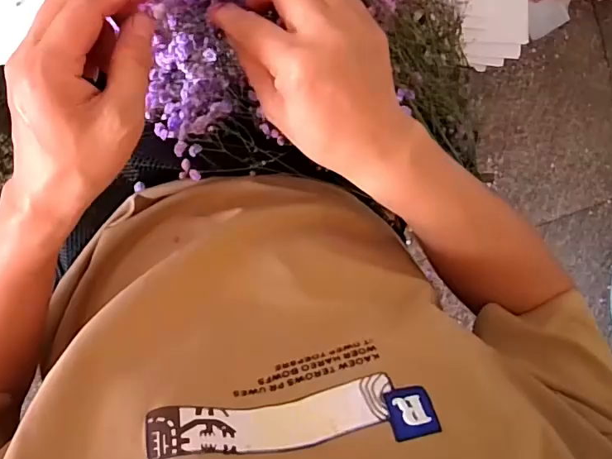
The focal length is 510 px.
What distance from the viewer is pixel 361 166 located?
31.1 cm

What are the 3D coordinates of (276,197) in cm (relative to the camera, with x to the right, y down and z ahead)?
(-2.2, -2.4, 37.7)

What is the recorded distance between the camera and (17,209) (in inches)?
9.88

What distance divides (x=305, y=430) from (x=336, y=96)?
17.7 cm

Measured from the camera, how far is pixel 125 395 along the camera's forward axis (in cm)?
24.0

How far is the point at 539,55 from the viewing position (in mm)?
1233

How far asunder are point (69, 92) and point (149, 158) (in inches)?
6.78

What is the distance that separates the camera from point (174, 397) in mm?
242

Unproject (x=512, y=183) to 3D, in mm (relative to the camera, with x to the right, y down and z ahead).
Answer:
(563, -103, 1291)

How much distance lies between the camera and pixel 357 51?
28.6cm

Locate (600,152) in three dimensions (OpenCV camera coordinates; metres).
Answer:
(0.927, -0.192, 1.374)

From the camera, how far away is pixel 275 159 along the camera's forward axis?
0.40m

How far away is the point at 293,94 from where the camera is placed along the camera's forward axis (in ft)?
0.92

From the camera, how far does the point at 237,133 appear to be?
0.38 meters

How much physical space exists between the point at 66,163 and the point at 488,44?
0.48 metres

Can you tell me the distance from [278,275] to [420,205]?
0.334 feet
